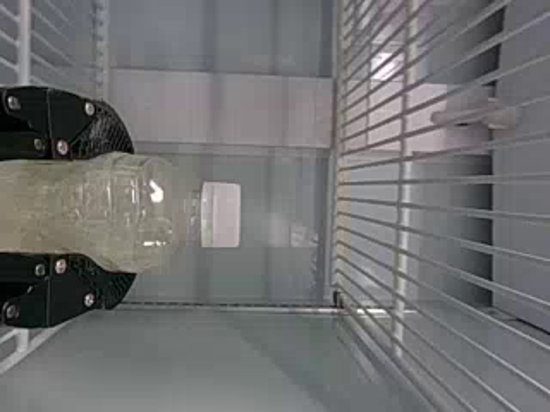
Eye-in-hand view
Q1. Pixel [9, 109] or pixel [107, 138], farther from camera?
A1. pixel [107, 138]

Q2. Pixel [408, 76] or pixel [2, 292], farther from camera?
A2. pixel [408, 76]

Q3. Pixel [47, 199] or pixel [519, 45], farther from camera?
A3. pixel [519, 45]

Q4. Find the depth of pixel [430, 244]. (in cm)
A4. 48.8

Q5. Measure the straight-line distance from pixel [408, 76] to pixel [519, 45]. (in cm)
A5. 24.5

